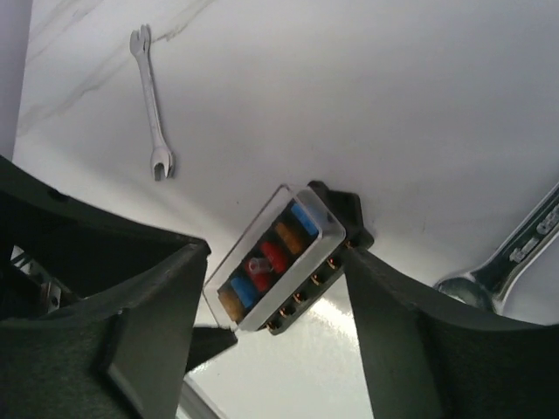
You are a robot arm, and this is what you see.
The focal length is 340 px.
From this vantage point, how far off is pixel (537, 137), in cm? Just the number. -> 14.8
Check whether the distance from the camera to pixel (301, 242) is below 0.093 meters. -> no
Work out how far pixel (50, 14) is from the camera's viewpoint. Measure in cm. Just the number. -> 48.1
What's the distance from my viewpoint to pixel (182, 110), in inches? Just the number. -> 11.7
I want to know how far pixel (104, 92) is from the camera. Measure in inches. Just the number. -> 15.1
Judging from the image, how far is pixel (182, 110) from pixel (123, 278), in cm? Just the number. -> 17.3
